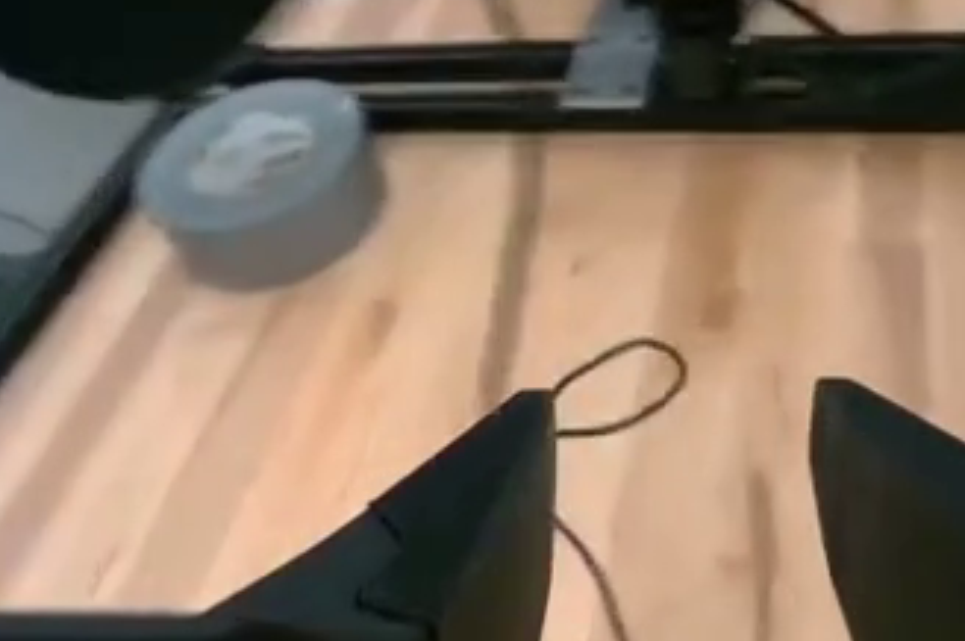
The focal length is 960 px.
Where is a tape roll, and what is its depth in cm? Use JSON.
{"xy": [257, 174], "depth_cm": 54.7}
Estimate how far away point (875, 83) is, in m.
0.548
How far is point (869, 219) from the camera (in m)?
0.511
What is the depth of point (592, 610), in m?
0.386
